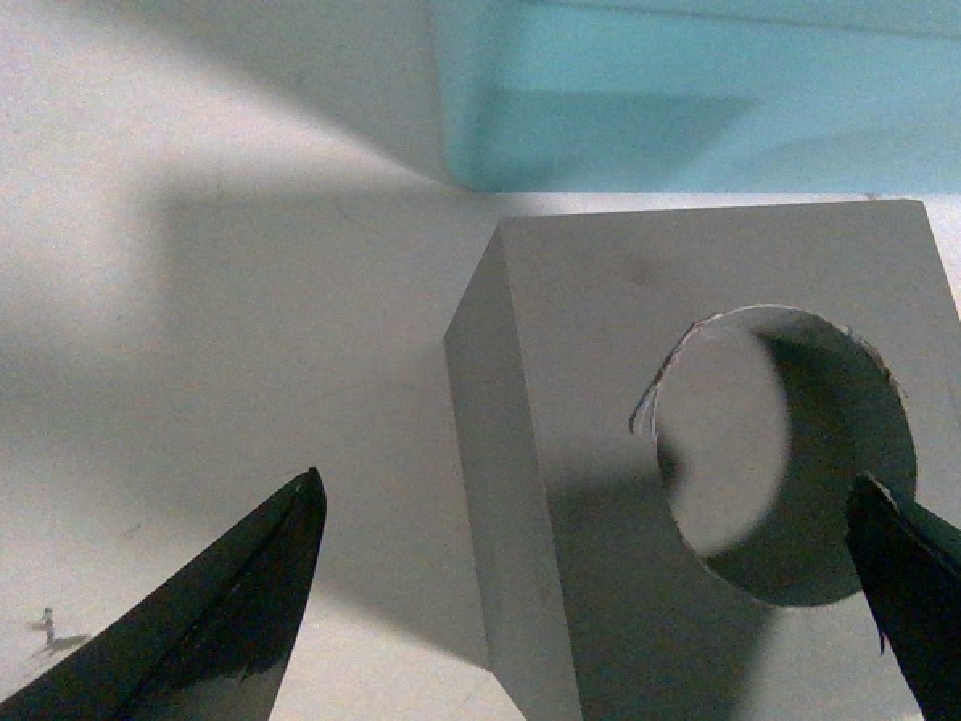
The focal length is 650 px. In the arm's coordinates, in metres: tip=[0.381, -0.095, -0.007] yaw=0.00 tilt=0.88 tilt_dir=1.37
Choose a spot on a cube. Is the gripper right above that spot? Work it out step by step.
Cube: pixel (596, 337)
Going straight down, the gripper lands at: (571, 479)
Offset right in the image ≈ 0.002 m
Offset up in the image ≈ 0.021 m
Image right, in the arm's axes = (cos(yaw), sin(yaw)) = (cos(0.00), sin(0.00)) = (1.000, 0.000)
Image up, in the arm's axes = (-sin(yaw), cos(yaw)) = (0.000, 1.000)
Move = offset right × image right + offset up × image up = 0.002 × (1.000, 0.000) + 0.021 × (0.000, 1.000) = (0.002, 0.021) m
New position = tip + move = (0.381, -0.095) + (0.002, 0.021) = (0.383, -0.074) m
Distance to move = √(0.002² + 0.021²) = 0.021 m
Lined up (within 0.02 m)? 0.021 ≥ 0.02, so no
